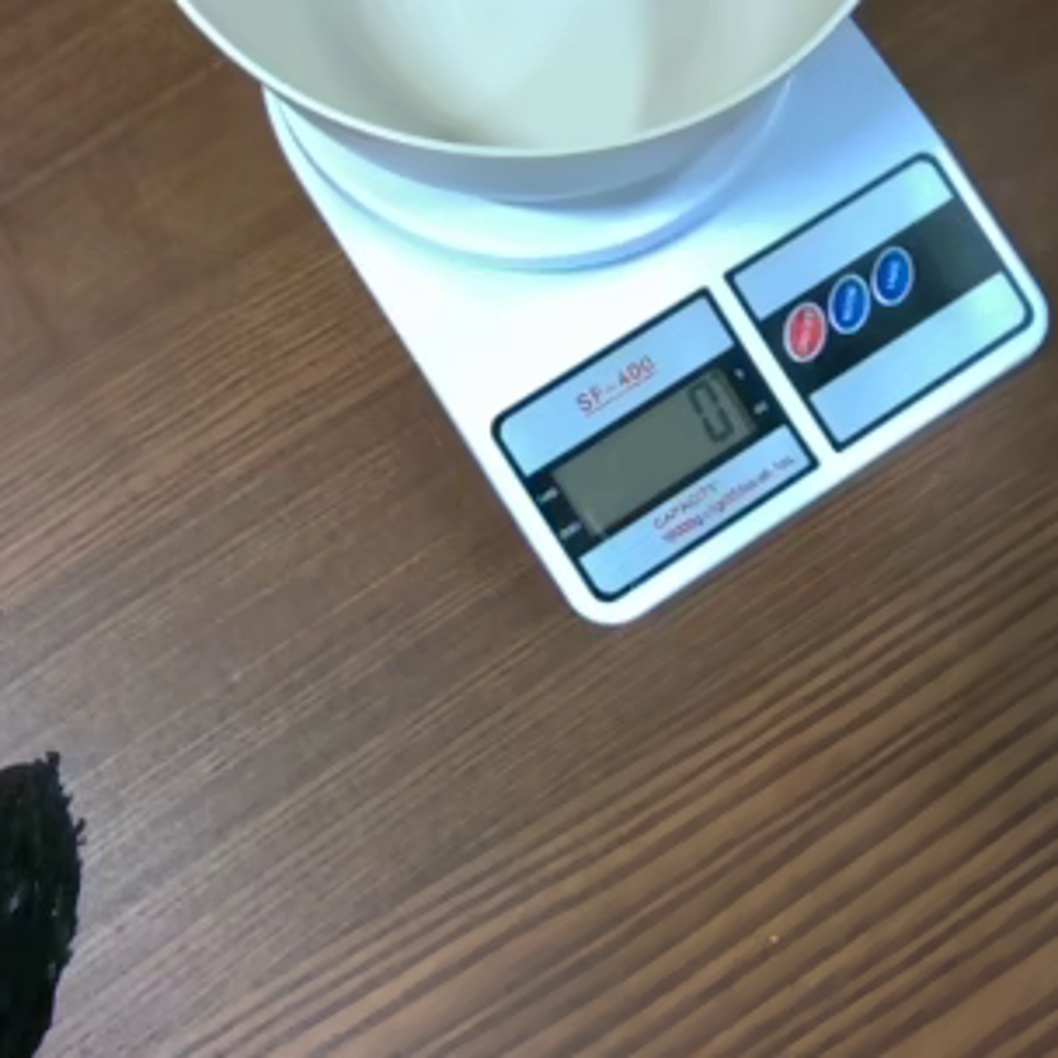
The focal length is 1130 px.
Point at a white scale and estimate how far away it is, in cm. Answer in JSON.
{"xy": [687, 342], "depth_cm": 29.4}
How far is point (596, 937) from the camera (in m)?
0.288
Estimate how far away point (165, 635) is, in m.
0.297
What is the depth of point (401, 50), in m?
0.287
